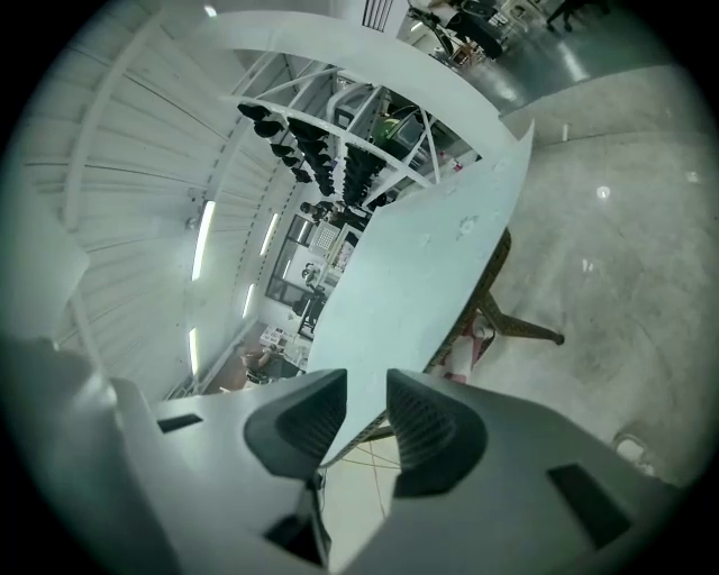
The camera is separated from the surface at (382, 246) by 43cm.
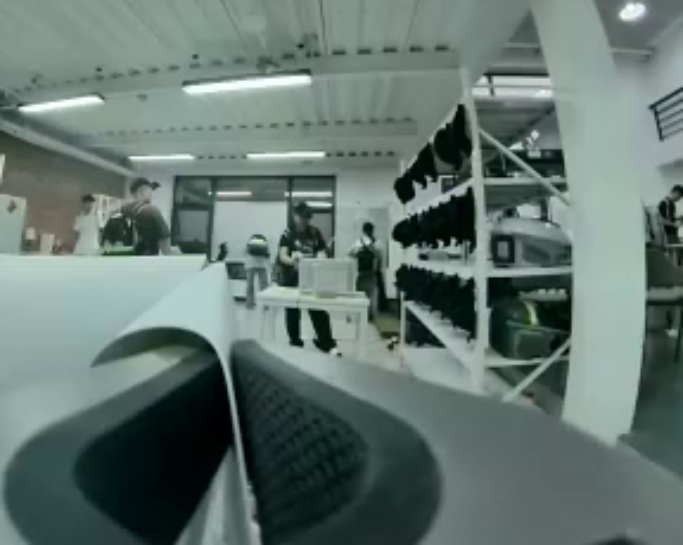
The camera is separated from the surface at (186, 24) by 224cm.
